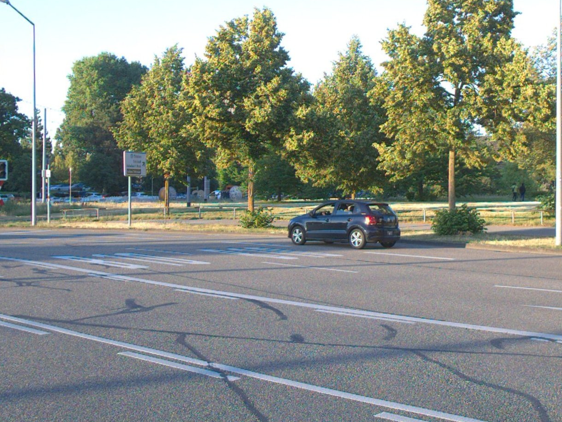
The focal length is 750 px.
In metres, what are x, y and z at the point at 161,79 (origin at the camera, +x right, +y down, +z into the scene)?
(-7.09, -7.45, 44.46)

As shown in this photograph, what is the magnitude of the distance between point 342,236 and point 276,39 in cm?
1326

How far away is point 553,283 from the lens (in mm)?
13511

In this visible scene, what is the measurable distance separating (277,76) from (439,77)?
8311 millimetres

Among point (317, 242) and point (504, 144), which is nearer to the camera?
point (317, 242)

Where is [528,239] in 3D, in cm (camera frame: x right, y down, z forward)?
(822, 91, 2456)

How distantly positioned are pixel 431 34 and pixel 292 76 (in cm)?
948

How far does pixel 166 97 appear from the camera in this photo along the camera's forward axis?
45.0 m

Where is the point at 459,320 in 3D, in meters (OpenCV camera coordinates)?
(2.24, 1.30, 9.33)

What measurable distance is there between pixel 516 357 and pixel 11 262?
13.0 metres

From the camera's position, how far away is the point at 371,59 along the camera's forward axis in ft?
132

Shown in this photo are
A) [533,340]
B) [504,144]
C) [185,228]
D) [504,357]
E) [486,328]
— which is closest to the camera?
[504,357]

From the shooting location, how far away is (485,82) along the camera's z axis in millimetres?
24950

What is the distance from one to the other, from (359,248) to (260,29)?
1402 centimetres

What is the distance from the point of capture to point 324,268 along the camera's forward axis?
15915mm

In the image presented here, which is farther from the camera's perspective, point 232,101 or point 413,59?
point 232,101

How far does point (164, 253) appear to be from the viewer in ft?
65.4

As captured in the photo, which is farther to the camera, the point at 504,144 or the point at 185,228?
the point at 185,228

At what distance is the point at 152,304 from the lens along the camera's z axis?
10.5 metres

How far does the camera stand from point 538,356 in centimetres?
730

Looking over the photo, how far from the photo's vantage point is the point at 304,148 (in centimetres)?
3222

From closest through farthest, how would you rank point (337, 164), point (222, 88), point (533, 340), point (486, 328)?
point (533, 340)
point (486, 328)
point (222, 88)
point (337, 164)

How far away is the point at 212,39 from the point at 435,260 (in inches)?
747
